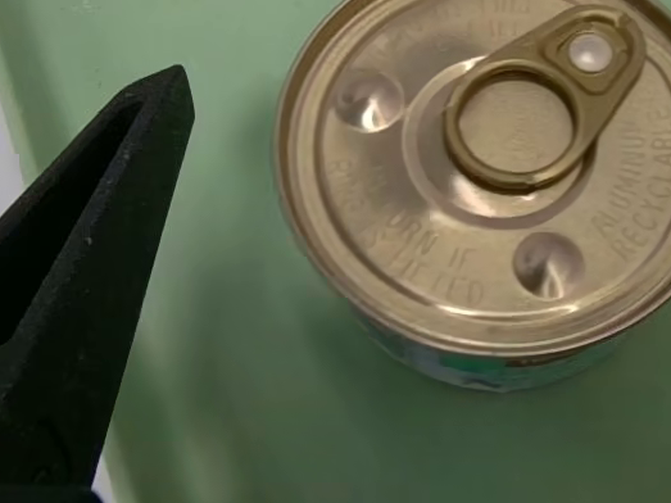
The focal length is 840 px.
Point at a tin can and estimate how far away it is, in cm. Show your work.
Position in the image: (507, 125)
Endpoints: (342, 294), (665, 9)
Span in the image = √((665 - 342)² + (294 - 9)²) = 431 px
Actual span ≈ 6.5 cm
Distance from the camera = focal length · actual span / span in the image = 840 · 6.5 / 431 = 12.7 cm
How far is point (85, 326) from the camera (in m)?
0.083
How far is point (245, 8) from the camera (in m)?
0.178
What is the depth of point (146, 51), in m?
0.174
